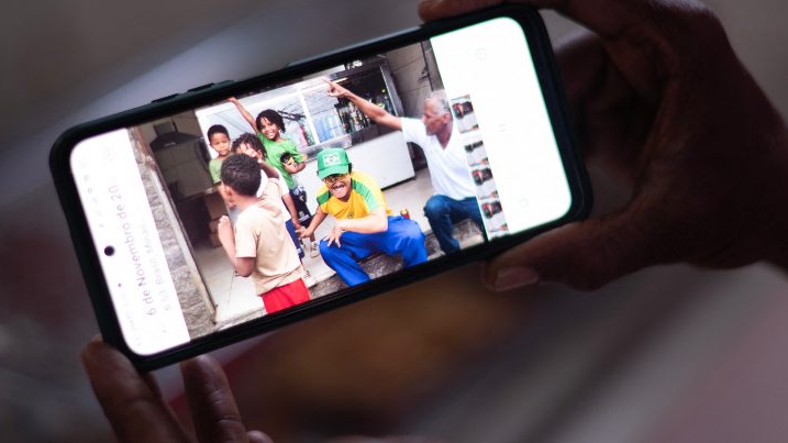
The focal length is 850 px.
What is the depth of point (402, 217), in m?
0.277
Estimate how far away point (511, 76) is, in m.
0.279
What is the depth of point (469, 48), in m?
0.278
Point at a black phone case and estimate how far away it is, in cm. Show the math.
Position in the image: (282, 75)
Edges: (76, 251), (564, 101)
Apparent size = √((564 - 76)² + (251 - 101)²) = 511 px
True size ≈ 16.3 cm
Distance = focal length × true size / apparent size = 850 × 16.3 / 511 = 27.1 cm
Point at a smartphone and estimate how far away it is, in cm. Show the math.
Position in the image: (328, 181)
Edges: (81, 256), (565, 102)
Apparent size = √((565 - 81)² + (256 - 102)²) = 508 px
True size ≈ 16.3 cm
Distance = focal length × true size / apparent size = 850 × 16.3 / 508 = 27.3 cm
